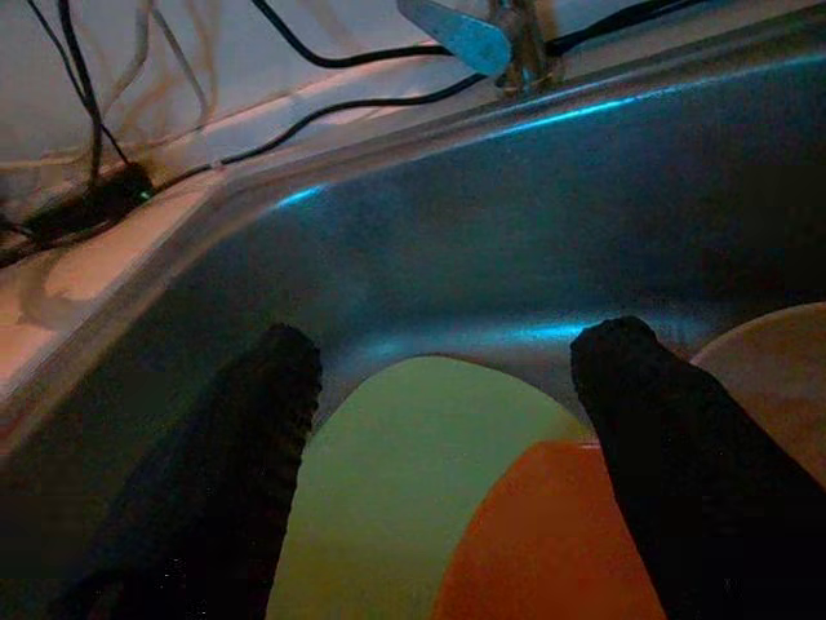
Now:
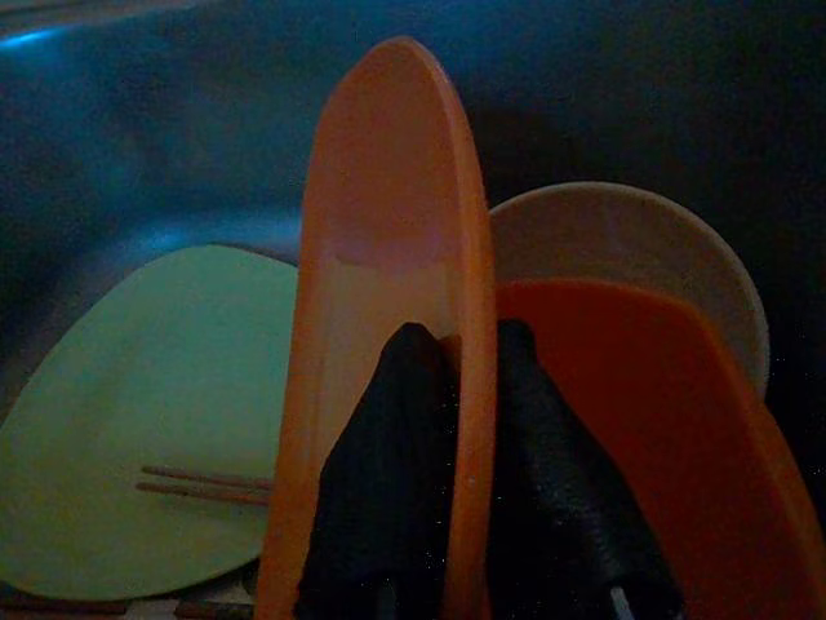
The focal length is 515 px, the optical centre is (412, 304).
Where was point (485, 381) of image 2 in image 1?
moved
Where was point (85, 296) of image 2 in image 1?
[324, 399]
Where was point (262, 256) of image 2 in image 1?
[474, 362]
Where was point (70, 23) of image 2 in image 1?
[326, 182]
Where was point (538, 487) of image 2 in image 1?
on the gripper
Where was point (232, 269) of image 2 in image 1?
[448, 375]
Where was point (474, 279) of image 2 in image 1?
moved
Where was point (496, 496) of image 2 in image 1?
on the gripper
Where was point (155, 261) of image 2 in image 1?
[379, 367]
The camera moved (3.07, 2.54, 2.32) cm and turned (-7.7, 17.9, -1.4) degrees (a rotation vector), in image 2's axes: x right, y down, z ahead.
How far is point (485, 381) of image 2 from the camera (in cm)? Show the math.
Same point in image 1: it moved, so can't triangulate
Estimated depth ≈ 6.6 cm
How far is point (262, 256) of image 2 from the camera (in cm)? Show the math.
Same point in image 1: (474, 362)
Lens distortion: small
With the camera's turn undone = (474, 362) rotated by (7.7, -17.9, 1.4) degrees = (311, 292)
Parallax in x = 311 - 262 = 49 px
Pixels from centre = 311 - 412 = -101 px
Depth = (focal length × move right - pixels from centre × move ahead) / parallax = (515 × 3.07 - (-101) × 2.32) / 49 = (1581.05 - (-234.32)) / 49 = 1815.37 / 49 = 37.0 cm
